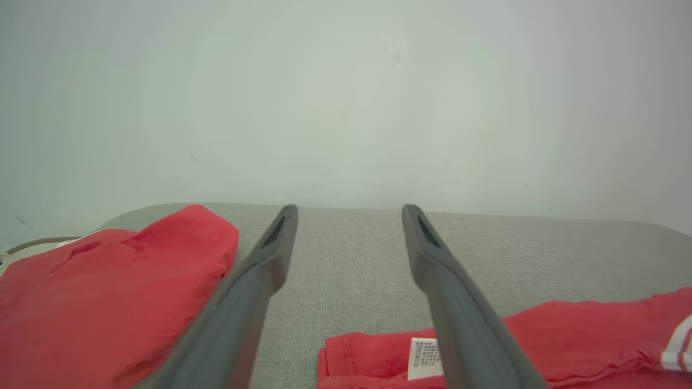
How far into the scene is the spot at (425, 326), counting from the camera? about 0.220 m
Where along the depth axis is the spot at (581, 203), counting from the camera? about 0.613 m
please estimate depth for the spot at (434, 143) about 0.540 m
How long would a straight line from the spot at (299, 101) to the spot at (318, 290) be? about 0.364 m
